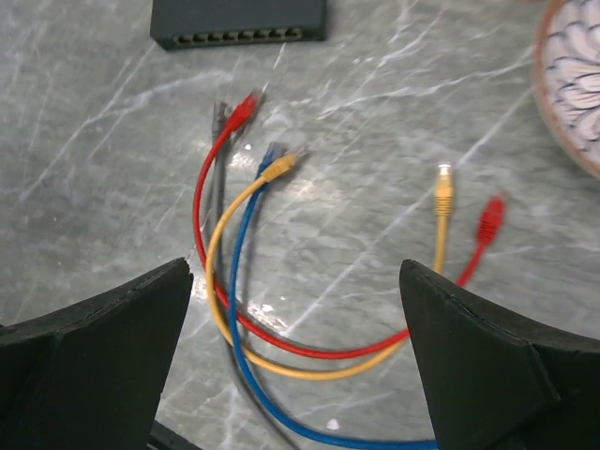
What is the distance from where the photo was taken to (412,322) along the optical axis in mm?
135

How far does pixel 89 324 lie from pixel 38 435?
0.022m

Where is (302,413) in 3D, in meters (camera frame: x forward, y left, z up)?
(0.299, 0.004, -0.156)

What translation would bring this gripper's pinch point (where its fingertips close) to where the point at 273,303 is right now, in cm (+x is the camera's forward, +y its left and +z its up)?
(16.3, 2.3, -4.9)

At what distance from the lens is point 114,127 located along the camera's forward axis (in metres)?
0.359

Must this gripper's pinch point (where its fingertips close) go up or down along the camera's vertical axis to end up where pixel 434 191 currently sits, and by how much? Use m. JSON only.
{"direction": "up", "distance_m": 0.044}

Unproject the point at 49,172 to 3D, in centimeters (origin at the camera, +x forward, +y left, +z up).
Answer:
(36.8, 26.0, 5.1)

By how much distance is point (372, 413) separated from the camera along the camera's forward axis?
0.948ft

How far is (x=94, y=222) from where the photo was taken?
35.2 cm

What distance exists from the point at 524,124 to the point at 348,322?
211 mm

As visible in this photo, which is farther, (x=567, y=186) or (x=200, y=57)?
(x=200, y=57)

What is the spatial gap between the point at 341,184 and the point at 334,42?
0.128 meters

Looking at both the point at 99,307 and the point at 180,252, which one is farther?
the point at 180,252

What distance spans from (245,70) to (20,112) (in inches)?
9.78

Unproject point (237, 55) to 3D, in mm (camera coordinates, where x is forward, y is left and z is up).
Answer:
(341, 65, 155)

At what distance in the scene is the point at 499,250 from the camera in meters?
0.284

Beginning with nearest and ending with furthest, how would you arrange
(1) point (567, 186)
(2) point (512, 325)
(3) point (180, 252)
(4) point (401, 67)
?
(2) point (512, 325) < (1) point (567, 186) < (4) point (401, 67) < (3) point (180, 252)

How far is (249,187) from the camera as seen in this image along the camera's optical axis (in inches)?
11.87

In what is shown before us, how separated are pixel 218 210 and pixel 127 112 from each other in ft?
0.460

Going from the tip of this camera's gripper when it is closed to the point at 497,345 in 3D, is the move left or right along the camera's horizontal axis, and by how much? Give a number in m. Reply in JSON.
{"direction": "right", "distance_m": 0.044}

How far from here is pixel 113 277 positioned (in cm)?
34.3

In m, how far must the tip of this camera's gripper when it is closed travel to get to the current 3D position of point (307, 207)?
0.169

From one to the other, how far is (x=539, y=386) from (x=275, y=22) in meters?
0.325

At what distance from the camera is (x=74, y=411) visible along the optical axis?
0.078 metres

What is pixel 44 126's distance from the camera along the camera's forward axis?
37.4 cm

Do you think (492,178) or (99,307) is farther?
(492,178)

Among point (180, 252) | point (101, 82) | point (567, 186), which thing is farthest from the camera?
point (101, 82)
